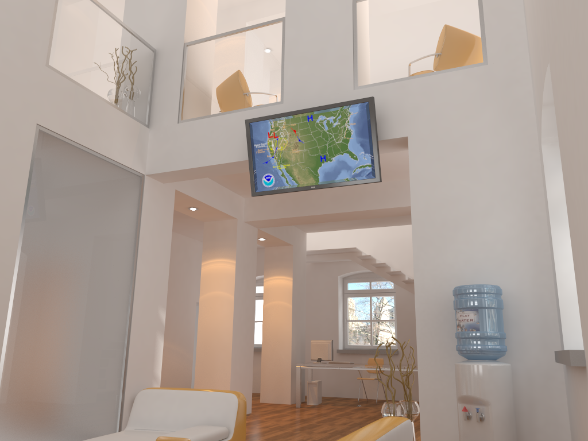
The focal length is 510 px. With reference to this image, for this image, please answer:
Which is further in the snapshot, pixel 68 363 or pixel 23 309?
pixel 68 363

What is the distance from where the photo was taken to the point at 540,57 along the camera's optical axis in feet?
11.6

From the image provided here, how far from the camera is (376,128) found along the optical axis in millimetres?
4871

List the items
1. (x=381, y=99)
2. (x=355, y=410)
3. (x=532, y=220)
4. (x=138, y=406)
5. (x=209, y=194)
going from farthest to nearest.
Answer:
(x=355, y=410)
(x=209, y=194)
(x=381, y=99)
(x=532, y=220)
(x=138, y=406)

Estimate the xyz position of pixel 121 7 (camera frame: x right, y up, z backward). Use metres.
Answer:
(-3.15, 3.89, -9.31)

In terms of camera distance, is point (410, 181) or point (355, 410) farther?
point (355, 410)

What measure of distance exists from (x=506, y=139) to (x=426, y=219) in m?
1.00

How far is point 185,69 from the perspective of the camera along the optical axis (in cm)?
631

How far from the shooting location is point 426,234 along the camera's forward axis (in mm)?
4626

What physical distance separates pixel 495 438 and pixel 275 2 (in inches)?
302

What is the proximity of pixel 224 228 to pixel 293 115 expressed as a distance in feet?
11.2

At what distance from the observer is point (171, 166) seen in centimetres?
601

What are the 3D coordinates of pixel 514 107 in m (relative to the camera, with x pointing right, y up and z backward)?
(1.98, 1.01, -4.58)

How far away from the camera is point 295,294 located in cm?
1001

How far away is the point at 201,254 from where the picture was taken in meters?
11.8

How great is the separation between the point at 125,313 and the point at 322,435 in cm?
271

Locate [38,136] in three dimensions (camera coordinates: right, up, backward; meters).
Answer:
(-2.40, 0.79, -4.80)

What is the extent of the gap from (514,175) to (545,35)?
165 centimetres

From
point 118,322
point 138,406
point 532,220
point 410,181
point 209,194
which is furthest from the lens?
point 209,194

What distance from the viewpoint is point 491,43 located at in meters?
4.80

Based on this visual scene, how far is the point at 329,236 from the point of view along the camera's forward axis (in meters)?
11.9

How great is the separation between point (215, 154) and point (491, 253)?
312 cm

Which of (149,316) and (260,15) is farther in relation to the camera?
(260,15)
